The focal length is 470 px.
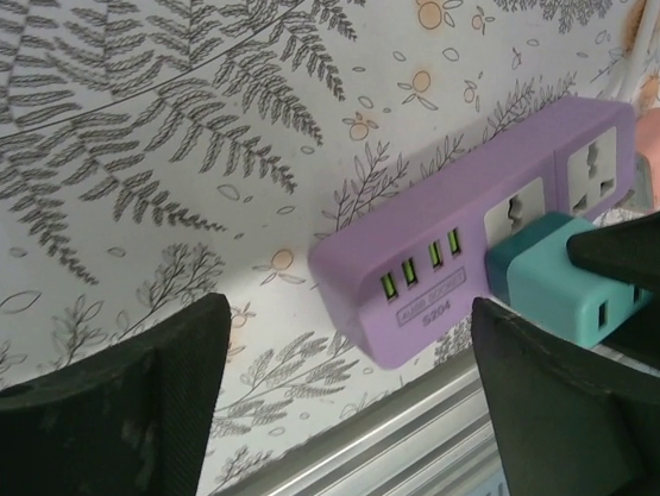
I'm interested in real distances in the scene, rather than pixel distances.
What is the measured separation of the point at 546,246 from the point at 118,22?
0.515 feet

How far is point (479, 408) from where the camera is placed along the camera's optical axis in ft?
0.88

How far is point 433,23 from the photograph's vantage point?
0.18 meters

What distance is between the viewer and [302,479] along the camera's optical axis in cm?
21.8

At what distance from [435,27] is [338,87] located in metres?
0.05

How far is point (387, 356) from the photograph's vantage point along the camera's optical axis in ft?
0.57

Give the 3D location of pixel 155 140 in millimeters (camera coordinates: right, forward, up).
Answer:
(-54, 144, 33)

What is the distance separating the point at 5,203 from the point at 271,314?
0.09 metres

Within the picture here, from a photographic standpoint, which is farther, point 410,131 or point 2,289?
point 410,131

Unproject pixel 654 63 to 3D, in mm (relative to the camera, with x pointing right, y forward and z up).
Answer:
(182, 251, 103)

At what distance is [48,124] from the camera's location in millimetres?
130

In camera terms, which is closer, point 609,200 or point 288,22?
point 288,22

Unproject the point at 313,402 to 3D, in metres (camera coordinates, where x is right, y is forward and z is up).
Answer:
(-0.007, 0.205, -0.068)

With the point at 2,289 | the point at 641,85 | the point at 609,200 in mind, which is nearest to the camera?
the point at 2,289

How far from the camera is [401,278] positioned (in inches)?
6.48

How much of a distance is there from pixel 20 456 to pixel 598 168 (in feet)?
0.73

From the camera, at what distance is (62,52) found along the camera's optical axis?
0.13 m

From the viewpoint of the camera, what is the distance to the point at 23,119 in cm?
12.7

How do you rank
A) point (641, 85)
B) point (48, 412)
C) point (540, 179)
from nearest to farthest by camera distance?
point (48, 412), point (540, 179), point (641, 85)

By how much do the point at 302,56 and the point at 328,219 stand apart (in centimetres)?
6.0

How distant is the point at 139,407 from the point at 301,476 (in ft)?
0.49

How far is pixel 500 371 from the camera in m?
0.12

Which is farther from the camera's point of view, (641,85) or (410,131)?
(641,85)
